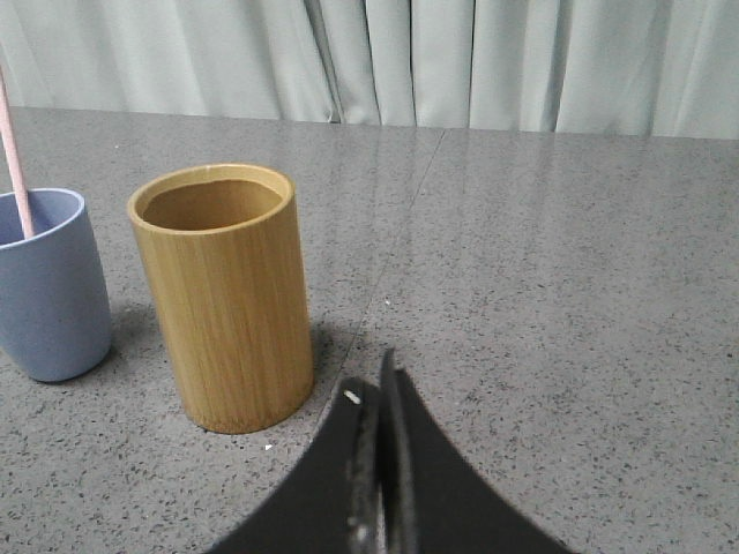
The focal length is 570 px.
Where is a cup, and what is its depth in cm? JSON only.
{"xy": [46, 290], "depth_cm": 32.4}
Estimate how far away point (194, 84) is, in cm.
82.2
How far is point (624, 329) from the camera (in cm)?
38.7
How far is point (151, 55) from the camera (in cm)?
81.6
